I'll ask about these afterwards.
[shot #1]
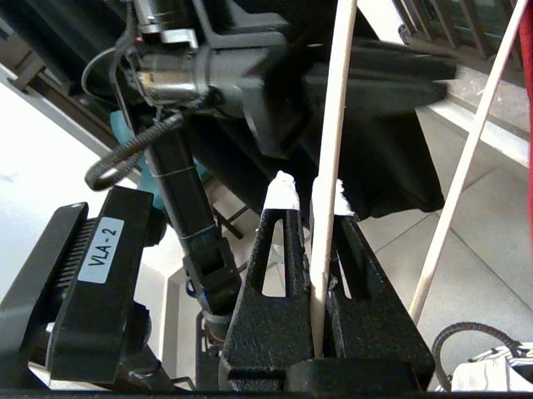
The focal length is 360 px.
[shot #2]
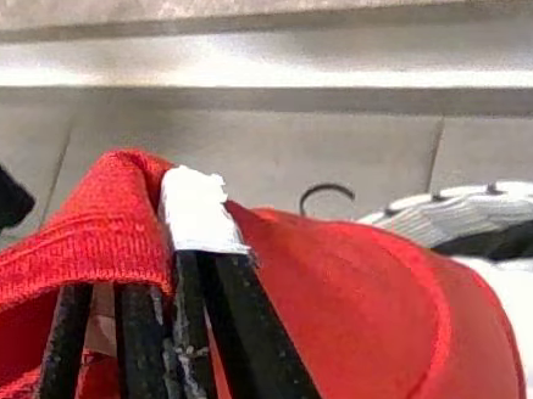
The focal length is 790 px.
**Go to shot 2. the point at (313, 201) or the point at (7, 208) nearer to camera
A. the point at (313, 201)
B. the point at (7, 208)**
B

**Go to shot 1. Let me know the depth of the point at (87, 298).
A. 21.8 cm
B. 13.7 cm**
B

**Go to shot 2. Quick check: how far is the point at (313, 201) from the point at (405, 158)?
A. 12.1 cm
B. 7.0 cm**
A

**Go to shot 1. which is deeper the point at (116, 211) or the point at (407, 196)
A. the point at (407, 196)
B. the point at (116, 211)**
A

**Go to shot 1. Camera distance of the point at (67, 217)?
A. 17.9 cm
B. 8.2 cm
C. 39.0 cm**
A

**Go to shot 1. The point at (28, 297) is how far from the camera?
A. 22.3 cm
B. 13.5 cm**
B

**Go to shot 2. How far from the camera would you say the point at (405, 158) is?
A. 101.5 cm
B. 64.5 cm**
A

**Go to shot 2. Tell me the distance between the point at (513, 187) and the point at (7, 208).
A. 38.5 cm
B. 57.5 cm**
A

